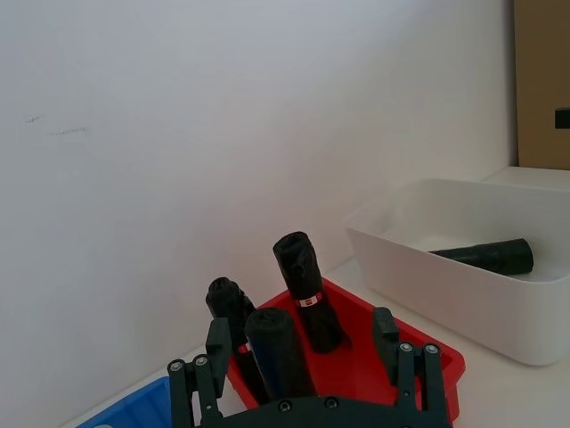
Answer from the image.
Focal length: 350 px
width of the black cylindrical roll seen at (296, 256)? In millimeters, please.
approx. 38mm
